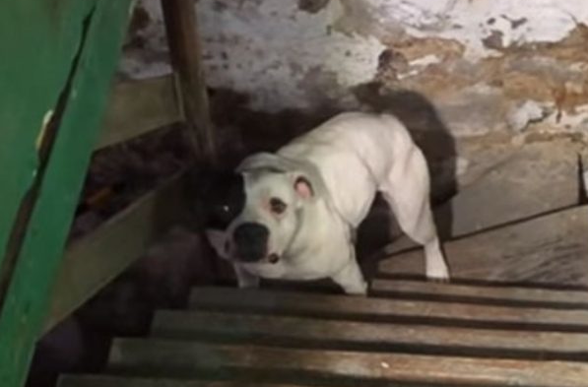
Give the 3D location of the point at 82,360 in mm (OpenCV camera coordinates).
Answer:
(-505, 400, 2993)

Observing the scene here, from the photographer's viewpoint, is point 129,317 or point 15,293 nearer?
point 15,293

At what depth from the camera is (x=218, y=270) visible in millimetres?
3197

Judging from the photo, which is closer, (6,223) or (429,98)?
(6,223)

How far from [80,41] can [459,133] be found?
1.62 meters

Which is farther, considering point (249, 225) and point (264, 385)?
point (249, 225)

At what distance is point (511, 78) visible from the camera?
3029 millimetres

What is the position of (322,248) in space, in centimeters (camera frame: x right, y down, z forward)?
(6, 12, 267)

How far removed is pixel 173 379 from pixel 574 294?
4.34 ft

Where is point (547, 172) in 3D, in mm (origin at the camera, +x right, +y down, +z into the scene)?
(667, -54, 3255)

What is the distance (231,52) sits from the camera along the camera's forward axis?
9.96 ft

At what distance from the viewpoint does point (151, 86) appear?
263cm

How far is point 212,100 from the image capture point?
318 centimetres

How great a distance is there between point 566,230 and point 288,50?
86 centimetres

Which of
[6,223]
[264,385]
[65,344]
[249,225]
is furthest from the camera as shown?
[65,344]

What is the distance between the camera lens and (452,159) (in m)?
3.28

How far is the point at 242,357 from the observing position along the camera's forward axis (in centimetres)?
225

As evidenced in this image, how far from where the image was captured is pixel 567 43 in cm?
291

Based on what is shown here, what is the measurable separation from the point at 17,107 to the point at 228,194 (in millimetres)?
1037

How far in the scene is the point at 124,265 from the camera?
2.49m

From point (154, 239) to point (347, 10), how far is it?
0.69 m

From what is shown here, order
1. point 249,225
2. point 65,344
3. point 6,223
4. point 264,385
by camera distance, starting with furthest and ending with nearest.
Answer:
point 65,344, point 249,225, point 264,385, point 6,223

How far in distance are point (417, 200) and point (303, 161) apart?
0.40 m
